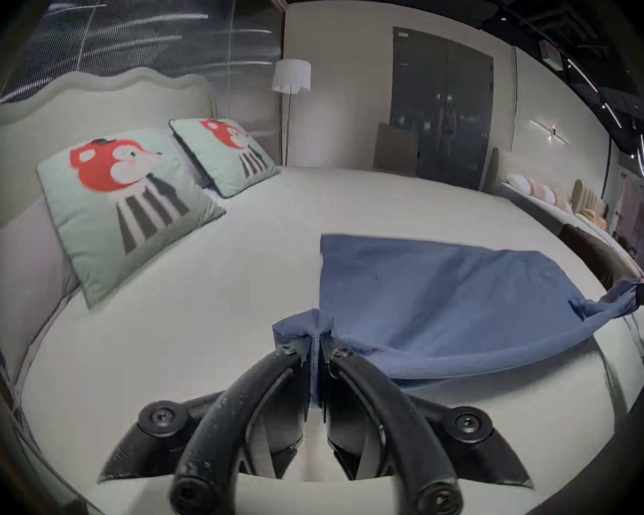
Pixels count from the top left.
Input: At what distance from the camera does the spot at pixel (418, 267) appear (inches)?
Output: about 12.7 in
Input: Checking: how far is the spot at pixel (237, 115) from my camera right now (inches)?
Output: about 53.8 in
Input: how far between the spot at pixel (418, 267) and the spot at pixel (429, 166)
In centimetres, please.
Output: about 267.0 cm
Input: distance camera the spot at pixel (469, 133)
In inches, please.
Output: about 76.3 in
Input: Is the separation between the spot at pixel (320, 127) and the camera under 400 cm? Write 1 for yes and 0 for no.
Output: 1
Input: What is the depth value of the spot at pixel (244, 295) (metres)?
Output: about 0.277 m
